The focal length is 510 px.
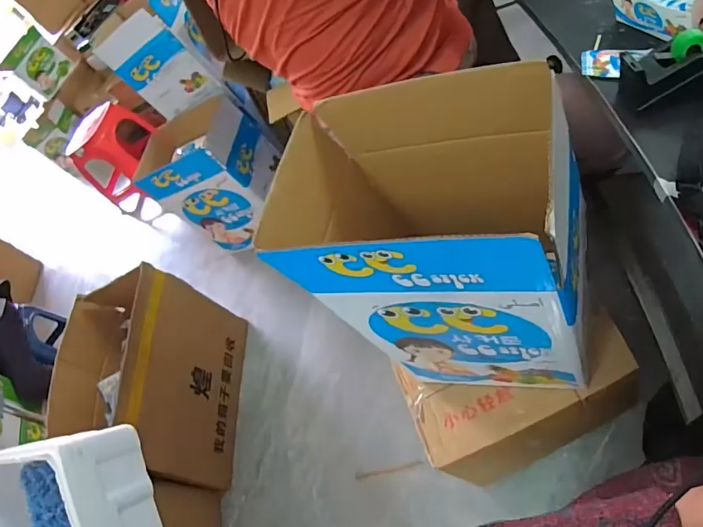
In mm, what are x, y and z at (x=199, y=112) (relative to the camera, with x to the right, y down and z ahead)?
(-473, -474, 1489)

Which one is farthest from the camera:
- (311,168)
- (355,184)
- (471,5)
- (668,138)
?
(471,5)

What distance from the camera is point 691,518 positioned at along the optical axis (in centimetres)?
27.1

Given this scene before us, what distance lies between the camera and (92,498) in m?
0.79

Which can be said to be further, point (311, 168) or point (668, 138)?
point (311, 168)

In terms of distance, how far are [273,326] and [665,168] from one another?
4.065ft

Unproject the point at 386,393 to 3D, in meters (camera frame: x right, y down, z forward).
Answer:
(0.085, 0.318, 1.223)

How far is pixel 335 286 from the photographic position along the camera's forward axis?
547mm

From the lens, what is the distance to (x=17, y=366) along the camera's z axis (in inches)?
55.51

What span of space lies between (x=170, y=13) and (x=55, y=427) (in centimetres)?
119.0

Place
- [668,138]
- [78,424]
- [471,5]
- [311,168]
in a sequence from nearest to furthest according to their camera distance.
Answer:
[668,138] → [311,168] → [471,5] → [78,424]

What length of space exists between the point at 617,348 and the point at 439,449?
0.35 metres

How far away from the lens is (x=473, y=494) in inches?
39.71

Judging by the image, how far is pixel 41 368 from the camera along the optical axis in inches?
57.43

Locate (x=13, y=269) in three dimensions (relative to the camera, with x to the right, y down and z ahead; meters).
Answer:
(-1.897, -0.052, 2.403)

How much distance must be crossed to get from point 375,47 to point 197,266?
4.389 ft

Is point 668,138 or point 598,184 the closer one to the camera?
point 668,138

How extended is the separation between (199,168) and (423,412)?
37.63 inches

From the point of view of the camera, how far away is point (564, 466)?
950mm

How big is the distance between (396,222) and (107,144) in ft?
6.21

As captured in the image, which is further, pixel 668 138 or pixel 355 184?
pixel 355 184

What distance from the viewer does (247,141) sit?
61.12 inches

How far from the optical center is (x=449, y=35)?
753mm
